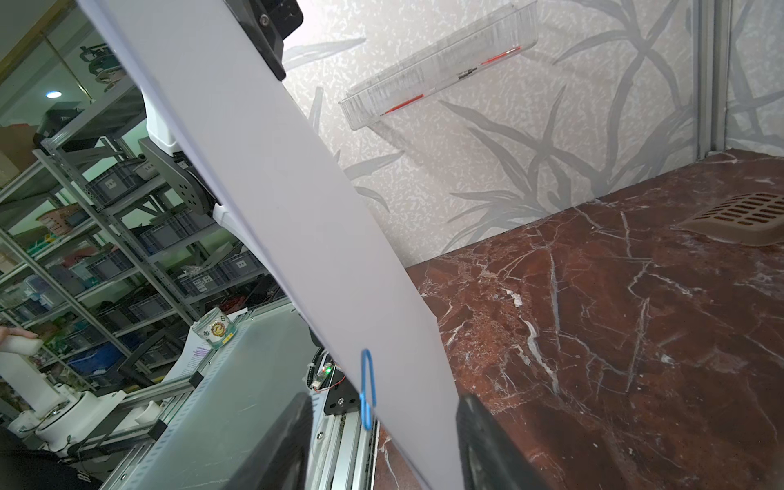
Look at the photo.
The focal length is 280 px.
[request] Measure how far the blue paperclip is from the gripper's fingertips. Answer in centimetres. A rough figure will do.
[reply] Approx. 3cm.
